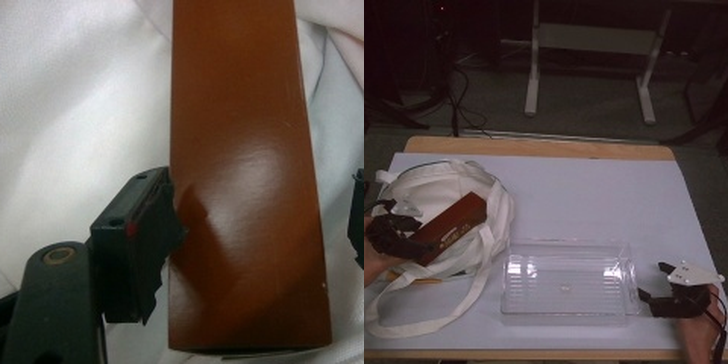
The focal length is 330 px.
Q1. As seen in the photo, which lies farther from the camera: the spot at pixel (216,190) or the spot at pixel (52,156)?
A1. The spot at pixel (52,156).

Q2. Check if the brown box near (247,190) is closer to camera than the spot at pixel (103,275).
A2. No.

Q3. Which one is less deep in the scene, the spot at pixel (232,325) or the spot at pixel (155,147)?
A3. The spot at pixel (232,325).

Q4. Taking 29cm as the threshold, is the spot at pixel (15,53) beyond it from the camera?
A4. No.

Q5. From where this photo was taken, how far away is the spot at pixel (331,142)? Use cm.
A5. Approx. 16.7cm.

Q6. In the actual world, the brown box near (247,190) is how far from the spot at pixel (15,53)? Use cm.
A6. Approx. 13.2cm.

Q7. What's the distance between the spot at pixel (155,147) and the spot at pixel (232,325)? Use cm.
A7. Approx. 10.9cm.

